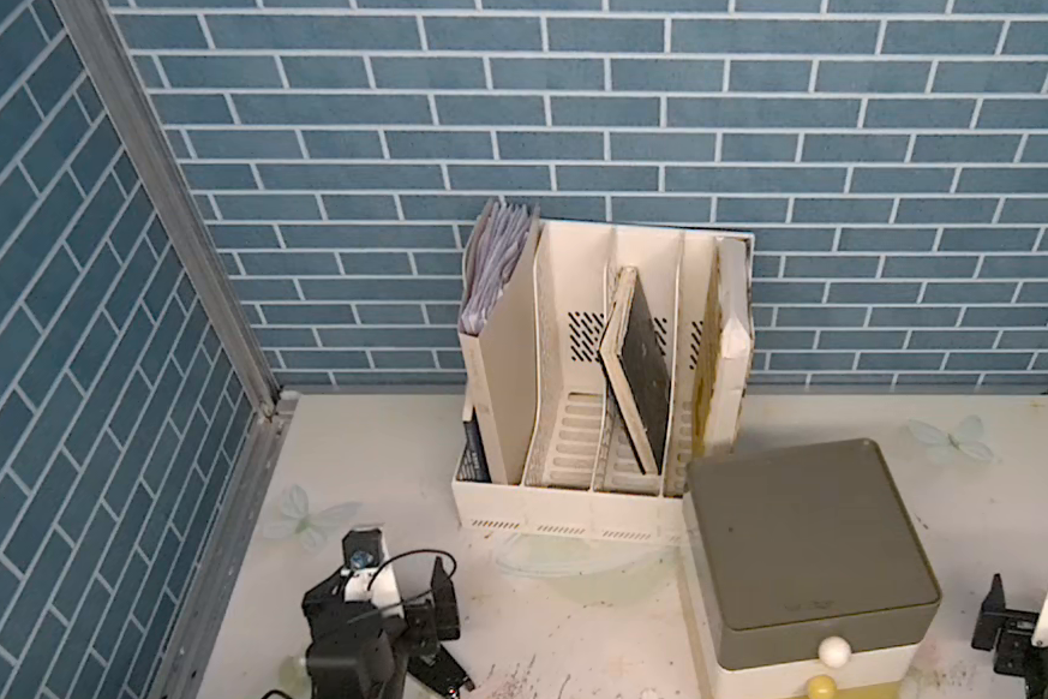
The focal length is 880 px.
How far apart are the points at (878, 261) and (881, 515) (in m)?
0.414
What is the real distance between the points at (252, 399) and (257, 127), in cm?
40.6
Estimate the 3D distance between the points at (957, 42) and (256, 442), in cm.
101.2
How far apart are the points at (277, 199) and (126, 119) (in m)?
0.165
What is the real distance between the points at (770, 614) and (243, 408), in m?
0.847
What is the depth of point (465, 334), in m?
0.862
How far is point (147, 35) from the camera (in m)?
0.892
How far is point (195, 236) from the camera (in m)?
1.047
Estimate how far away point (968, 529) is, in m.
1.104
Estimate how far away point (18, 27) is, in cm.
79.3
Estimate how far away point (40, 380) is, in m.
0.816
